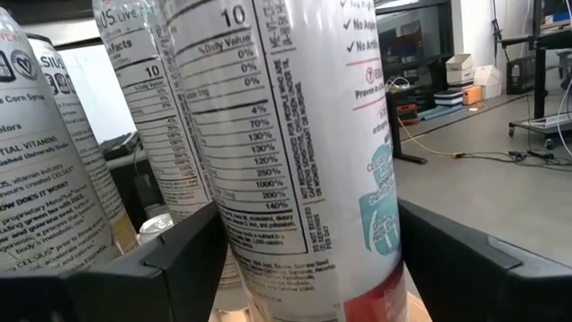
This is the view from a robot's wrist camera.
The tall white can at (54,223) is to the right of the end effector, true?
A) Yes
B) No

B) No

